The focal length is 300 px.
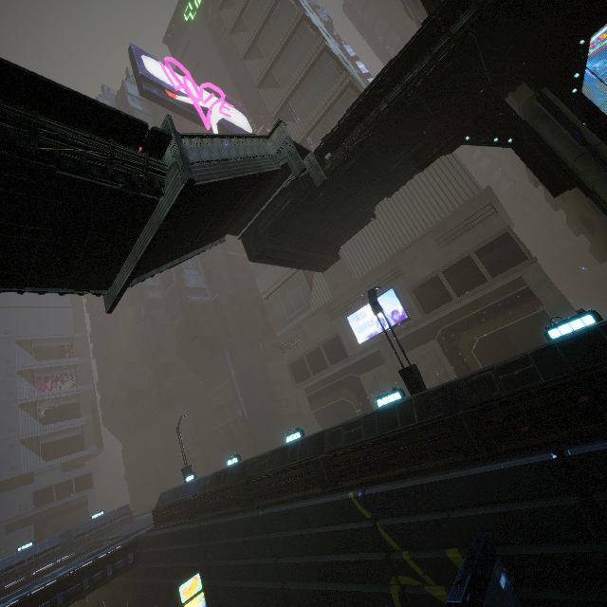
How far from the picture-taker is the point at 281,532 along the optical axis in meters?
13.1

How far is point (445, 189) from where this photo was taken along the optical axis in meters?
23.2

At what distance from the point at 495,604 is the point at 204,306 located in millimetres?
40342

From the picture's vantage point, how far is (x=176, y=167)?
636 centimetres

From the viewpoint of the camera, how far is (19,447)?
162ft

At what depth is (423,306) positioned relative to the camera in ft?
79.7

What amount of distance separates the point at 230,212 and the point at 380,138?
21.3 ft

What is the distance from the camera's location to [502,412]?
8.29 meters

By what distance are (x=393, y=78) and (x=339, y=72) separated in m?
25.3

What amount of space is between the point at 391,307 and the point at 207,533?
19.8 metres

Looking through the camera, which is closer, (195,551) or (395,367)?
(195,551)

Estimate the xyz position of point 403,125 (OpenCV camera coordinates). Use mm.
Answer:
(3838, -6821, 11641)

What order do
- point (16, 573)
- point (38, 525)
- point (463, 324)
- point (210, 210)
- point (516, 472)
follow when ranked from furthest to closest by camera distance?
point (38, 525), point (16, 573), point (463, 324), point (210, 210), point (516, 472)

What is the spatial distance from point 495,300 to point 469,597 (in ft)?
62.2

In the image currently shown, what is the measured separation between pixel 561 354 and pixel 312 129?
32151 millimetres

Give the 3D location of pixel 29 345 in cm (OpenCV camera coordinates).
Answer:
(-5164, 797, 5728)

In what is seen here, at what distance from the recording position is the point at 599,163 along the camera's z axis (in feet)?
28.4

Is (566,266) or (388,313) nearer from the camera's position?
(388,313)

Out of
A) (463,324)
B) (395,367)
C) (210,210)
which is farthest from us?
(395,367)

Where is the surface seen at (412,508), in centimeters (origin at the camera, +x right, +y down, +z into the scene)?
(332, 628, 928)

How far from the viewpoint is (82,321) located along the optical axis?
223 feet

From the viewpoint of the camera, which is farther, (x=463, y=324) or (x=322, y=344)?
(x=322, y=344)

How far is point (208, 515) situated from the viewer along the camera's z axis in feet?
58.2
